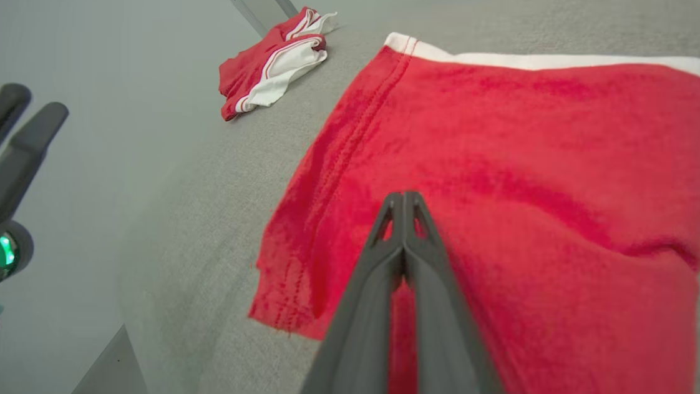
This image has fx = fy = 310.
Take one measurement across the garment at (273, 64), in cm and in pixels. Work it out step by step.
Real span ≈ 21.1 cm
Edges: (226, 98), (336, 21)
Apparent span = √((336 − 226)² + (98 − 21)²) = 134 px
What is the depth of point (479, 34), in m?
0.263
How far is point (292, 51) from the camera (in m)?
0.384
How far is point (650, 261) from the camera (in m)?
0.088
